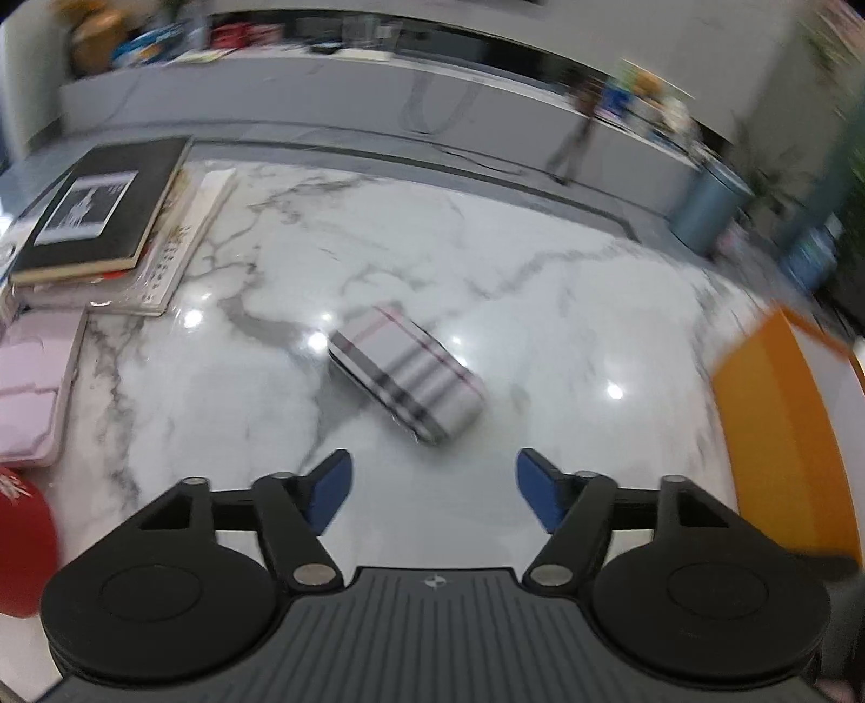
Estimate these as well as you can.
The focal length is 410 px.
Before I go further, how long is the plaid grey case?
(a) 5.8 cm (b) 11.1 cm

(b)

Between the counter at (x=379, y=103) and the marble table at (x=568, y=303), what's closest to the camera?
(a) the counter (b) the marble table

(b)

